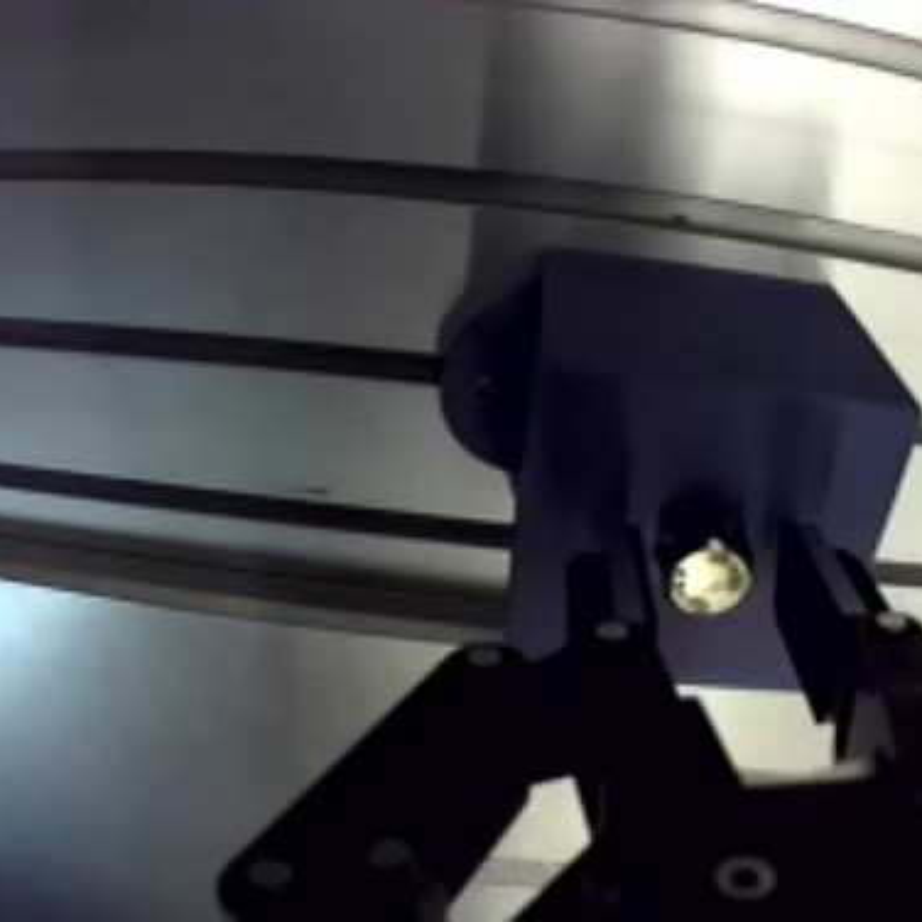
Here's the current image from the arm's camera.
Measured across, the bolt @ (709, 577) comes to 15 millimeters.
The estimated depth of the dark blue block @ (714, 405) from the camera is 169 millimeters.
